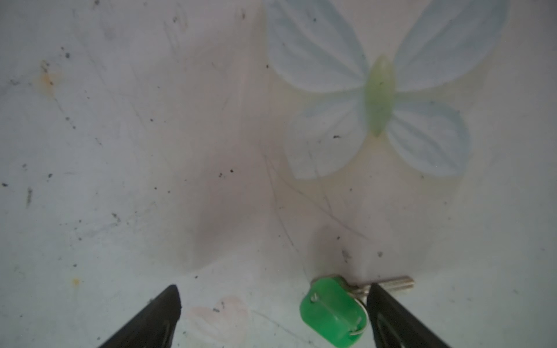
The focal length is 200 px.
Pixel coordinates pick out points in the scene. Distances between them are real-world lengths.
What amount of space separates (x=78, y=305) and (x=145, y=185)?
84mm

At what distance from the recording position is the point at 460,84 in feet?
0.28

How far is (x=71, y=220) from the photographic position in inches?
4.23

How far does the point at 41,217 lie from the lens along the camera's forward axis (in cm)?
10.8

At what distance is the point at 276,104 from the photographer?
0.304 feet

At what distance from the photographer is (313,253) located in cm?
10.3

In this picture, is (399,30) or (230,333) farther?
(230,333)

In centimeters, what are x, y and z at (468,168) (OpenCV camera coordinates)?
(9.2, -0.7, 9.2)

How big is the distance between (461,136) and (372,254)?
0.218 ft

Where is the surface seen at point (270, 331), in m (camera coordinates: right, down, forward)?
(-0.001, 0.079, 0.111)

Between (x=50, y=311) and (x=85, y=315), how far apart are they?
2.2 centimetres

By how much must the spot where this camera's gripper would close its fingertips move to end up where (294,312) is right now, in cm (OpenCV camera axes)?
(1.3, 1.6, 1.4)

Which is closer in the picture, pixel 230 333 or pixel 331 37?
pixel 331 37

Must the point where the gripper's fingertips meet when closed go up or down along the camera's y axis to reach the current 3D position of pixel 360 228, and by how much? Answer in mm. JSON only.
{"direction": "up", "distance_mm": 29}

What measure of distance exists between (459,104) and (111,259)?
19.1 centimetres

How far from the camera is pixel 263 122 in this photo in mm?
94

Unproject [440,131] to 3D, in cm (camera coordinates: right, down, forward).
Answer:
(7.8, -2.3, 9.0)

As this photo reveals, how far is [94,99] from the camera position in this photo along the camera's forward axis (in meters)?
0.10

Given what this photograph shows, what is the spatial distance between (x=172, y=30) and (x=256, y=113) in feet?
0.17

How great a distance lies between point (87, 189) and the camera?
0.342ft

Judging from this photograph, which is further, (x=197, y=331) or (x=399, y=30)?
(x=197, y=331)

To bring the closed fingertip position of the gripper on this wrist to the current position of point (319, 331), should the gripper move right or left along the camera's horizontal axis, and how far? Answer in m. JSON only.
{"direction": "right", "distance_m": 0.025}

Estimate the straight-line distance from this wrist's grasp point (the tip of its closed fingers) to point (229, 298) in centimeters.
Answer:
2.9

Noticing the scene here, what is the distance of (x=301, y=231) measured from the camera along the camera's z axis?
0.333 ft

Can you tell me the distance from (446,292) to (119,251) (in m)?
0.18
